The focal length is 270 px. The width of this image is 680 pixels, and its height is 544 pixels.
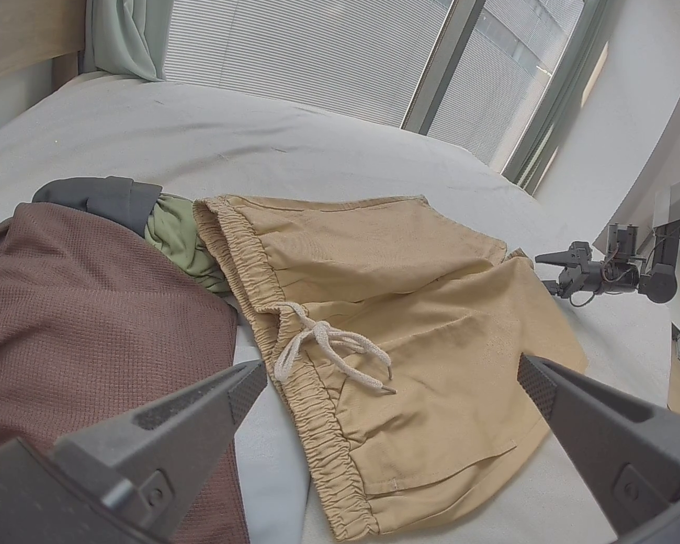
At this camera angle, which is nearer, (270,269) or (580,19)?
(270,269)

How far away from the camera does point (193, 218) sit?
27.3cm

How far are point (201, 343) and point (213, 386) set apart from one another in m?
0.137

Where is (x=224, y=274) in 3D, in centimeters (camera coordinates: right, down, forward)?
(-11.7, 0.5, 27.1)

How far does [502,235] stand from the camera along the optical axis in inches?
22.71

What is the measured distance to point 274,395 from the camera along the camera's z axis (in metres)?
0.206

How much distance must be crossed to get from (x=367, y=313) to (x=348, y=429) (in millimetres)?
117

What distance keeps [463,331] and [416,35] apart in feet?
4.935

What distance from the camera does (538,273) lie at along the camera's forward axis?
18.89 inches

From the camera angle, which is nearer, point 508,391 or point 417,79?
point 508,391

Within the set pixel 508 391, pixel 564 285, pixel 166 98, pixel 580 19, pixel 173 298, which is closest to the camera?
pixel 173 298

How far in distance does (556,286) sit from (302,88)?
1260mm

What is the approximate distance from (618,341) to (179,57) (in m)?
1.639

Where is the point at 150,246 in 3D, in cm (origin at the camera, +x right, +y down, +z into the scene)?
(-17.9, -1.8, 23.3)

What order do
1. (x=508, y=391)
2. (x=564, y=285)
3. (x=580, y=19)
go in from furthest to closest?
1. (x=580, y=19)
2. (x=564, y=285)
3. (x=508, y=391)

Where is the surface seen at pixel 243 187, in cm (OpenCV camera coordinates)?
(-15.5, -12.9, 40.9)

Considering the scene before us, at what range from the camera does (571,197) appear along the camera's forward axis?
4.934 ft

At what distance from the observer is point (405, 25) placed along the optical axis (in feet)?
3.232

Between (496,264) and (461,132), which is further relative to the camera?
(461,132)

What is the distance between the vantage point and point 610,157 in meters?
1.176

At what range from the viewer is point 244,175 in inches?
17.18

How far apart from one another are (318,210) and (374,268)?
170 millimetres

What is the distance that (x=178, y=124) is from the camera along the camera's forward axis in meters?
0.507
